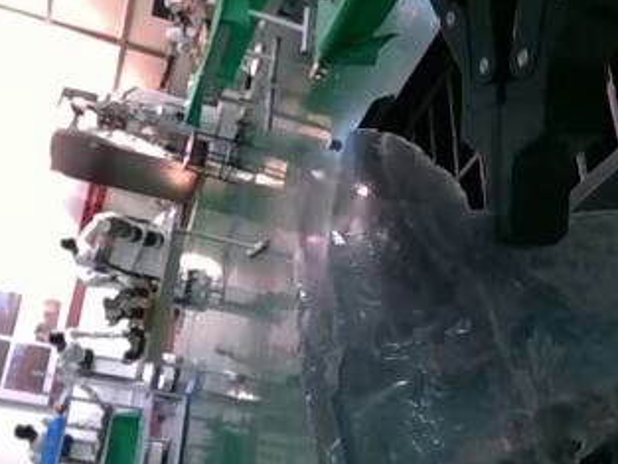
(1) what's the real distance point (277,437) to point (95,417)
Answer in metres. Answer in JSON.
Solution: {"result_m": 3.282}
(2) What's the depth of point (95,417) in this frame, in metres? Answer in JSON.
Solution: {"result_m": 7.126}
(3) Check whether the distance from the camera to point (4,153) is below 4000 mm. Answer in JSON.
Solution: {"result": false}
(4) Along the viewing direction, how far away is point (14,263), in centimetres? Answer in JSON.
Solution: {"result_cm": 829.0}
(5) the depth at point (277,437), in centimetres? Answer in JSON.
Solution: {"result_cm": 442.4}
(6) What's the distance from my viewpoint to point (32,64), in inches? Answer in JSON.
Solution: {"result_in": 345.9}
